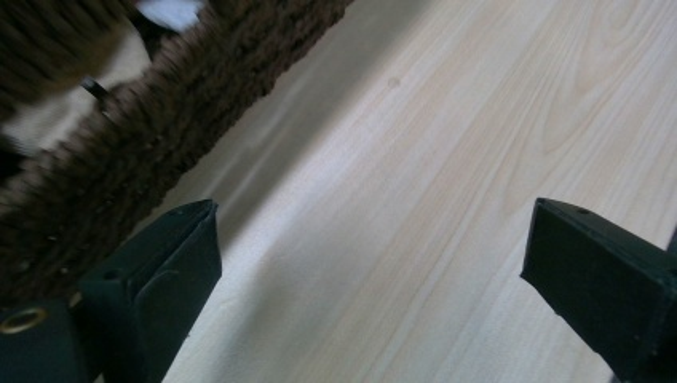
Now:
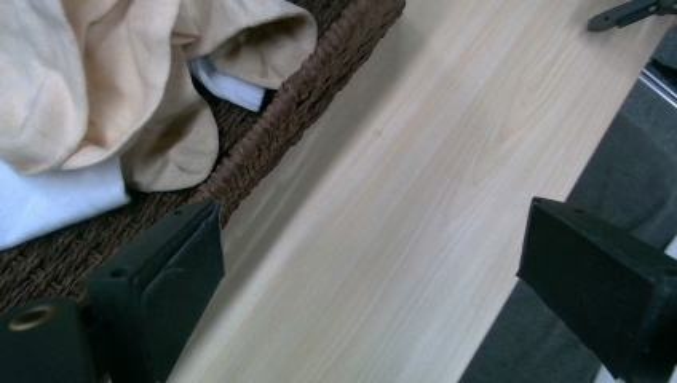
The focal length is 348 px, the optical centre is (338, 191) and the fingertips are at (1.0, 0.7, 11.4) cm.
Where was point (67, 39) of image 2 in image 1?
out of view
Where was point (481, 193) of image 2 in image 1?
[559, 167]
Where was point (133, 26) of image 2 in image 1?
out of view
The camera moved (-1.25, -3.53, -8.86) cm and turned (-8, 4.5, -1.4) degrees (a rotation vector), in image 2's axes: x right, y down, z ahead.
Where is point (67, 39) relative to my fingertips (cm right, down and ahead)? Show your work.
Same point in image 1: out of view, so can't triangulate
Depth ≈ 17.5 cm
Right of the camera ≈ -13.8 cm
Down from the camera ≈ -7.8 cm
Offset = (right, down, depth) - fingertips = (-13.8, -7.8, 17.5) - (1.0, 0.7, 11.4) = (-14.8, -8.5, 6.1) cm
Between the fingers? no
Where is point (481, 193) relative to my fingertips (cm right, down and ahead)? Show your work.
Same point in image 1: (559, 167)
Lens distortion: small
With the camera's turn undone = (559, 167) rotated by (8, -4.5, 1.4) degrees = (527, 125)
Parallax in y = 125 - 193 = -68 px
Pixels from centre = 125 - 191 = -66 px
Depth = (focal length * move down - pixels from centre * move ahead) / parallax = (348 * (-3.53) - (-66) * (-8.86)) / (-68) = (-1228.44 - 584.76) / (-68) = -1813.2 / (-68) = 26.7 cm
Right of the camera = (x - centre x) * depth / focal length = (481 - 338) * 26.7 / 348 = 11.0 cm
Down from the camera = (y - centre y) * depth / focal length = (193 - 191) * 26.7 / 348 = 0.2 cm
Offset = (right, down, depth) - fingertips = (11.0, 0.2, 26.7) - (1.0, 0.7, 11.4) = (10.0, -0.5, 15.3) cm
Between the fingers? no
